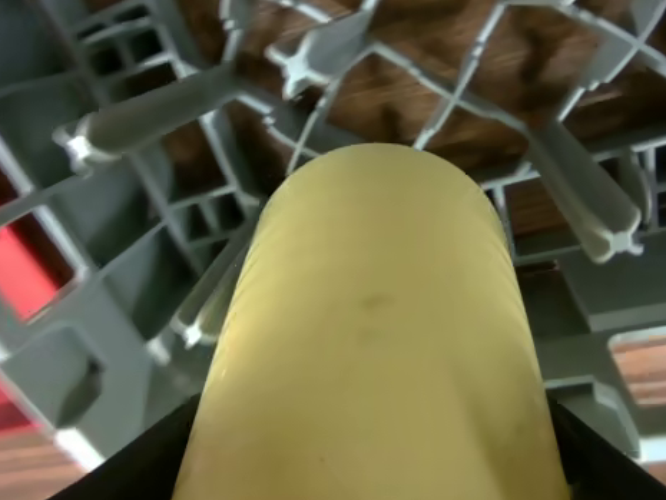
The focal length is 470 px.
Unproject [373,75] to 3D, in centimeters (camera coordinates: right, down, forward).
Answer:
(1.5, -6.6, 17.4)

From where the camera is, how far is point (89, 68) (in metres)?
0.177

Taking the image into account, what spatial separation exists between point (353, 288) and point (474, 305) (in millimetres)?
21

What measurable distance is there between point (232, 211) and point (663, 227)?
0.172 metres

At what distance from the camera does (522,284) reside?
18.7 centimetres

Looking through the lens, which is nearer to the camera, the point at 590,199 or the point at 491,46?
the point at 590,199

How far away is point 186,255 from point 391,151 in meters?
0.131

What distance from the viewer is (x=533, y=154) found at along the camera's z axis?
15.1cm

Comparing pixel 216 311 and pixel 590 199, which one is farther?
pixel 216 311

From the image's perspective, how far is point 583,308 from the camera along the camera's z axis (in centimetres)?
15.1

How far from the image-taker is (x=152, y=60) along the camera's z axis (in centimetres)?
17.1

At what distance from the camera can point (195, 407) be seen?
0.085 metres

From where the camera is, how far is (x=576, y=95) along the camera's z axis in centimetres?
15.1

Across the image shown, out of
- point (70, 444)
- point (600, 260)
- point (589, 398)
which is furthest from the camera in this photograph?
point (70, 444)

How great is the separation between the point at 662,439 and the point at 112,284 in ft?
0.587

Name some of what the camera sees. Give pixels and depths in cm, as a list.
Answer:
- cup (374, 321): 7.2 cm

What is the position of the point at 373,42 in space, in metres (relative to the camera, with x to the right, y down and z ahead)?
(0.013, -0.067, 0.149)

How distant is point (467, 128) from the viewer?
0.177 m
